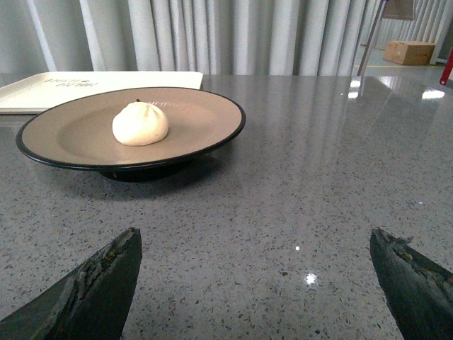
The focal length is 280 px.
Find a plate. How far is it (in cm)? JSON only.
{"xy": [71, 136], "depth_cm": 30.3}
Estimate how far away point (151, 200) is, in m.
0.256
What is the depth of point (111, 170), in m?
0.216
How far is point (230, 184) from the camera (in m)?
0.278
